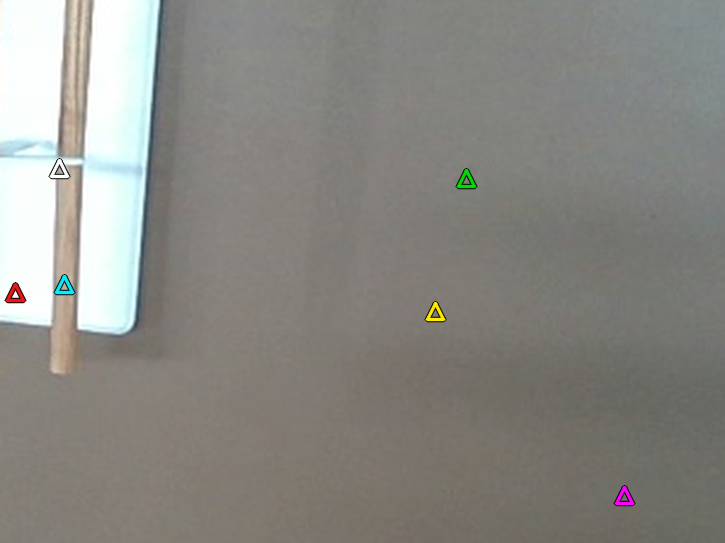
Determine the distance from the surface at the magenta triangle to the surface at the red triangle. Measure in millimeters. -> roughly 425 mm
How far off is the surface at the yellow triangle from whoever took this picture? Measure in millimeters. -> roughly 619 mm
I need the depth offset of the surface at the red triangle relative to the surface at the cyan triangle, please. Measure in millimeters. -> roughly 90 mm
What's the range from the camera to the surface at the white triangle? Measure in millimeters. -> roughly 488 mm
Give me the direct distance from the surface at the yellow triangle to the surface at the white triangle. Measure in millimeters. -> roughly 258 mm
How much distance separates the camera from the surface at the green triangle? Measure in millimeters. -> roughly 605 mm
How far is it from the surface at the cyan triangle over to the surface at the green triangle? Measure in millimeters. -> roughly 258 mm
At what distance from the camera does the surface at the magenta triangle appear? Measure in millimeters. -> roughly 650 mm
